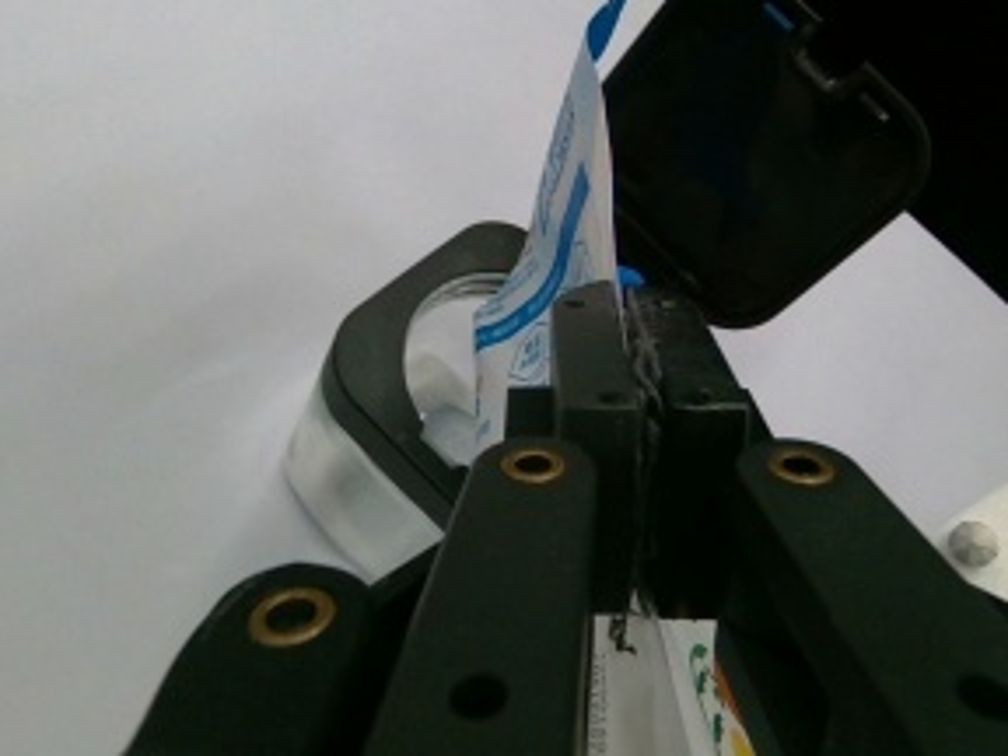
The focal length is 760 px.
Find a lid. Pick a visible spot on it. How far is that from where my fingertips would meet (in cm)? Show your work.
Where the fingertips would meet: pixel (610, 349), depth ≈ 11.2 cm
Lid: pixel (768, 134), depth ≈ 18.2 cm
Forward = object depth - fingertip depth = 18.2 - 11.2 = 7.0 cm
Right of the fingertips ≈ 4.4 cm
Down from the fingertips ≈ -5.0 cm
Total distance = sqrt(forward^2 + right^2 + down^2) = sqrt(7.0^2 + 4.4^2 + (-5.0)^2) = 9.7 cm
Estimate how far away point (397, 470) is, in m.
0.168
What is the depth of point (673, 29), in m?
0.181
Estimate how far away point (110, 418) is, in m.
0.218
